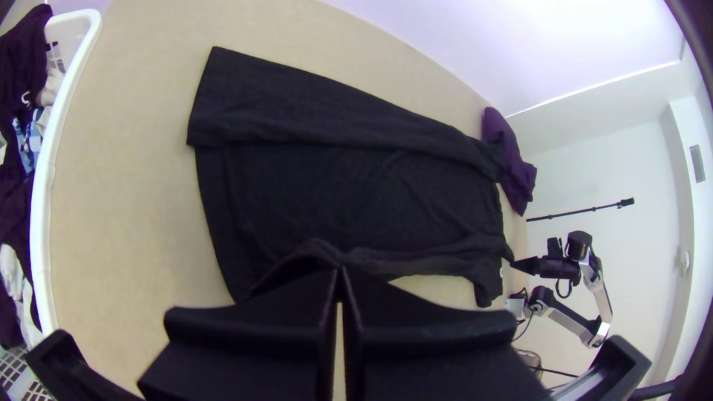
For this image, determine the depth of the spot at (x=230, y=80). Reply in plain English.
The z-distance from the camera to the spot at (x=230, y=80) is 25.2 cm.

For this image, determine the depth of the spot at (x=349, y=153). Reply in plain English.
The z-distance from the camera to the spot at (x=349, y=153) is 33.4 cm.

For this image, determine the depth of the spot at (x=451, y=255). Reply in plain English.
The z-distance from the camera to the spot at (x=451, y=255) is 43.8 cm.

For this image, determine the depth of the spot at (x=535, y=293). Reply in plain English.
The z-distance from the camera to the spot at (x=535, y=293) is 54.2 cm.

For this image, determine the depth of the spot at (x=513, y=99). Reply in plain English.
The z-distance from the camera to the spot at (x=513, y=99) is 89.4 cm.

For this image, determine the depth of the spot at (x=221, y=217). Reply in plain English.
The z-distance from the camera to the spot at (x=221, y=217) is 23.3 cm.

